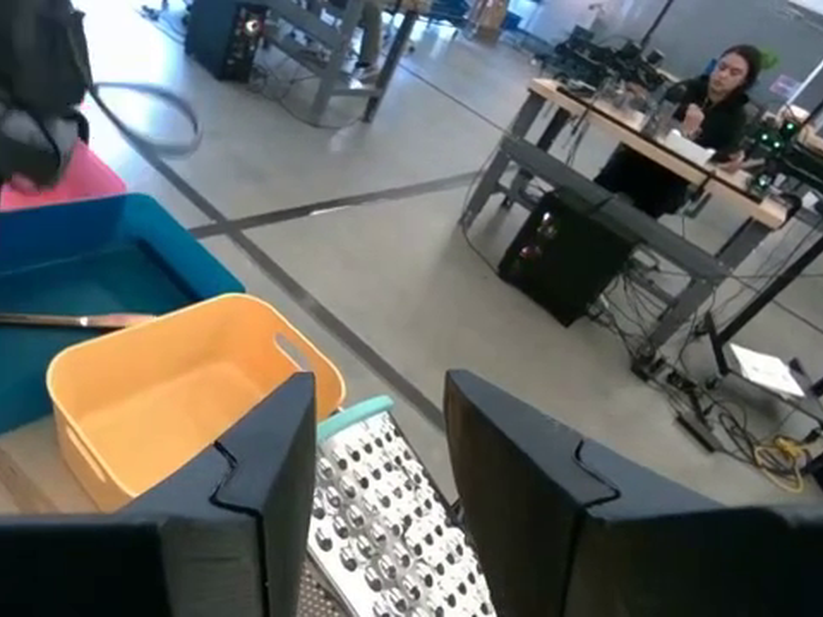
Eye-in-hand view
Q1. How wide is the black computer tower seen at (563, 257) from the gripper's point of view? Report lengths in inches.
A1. Around 18.1 in.

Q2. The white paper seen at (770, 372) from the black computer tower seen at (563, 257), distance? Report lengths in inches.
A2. Around 47.2 in.

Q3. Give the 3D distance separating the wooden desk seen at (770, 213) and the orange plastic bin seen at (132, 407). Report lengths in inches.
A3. Around 103.1 in.

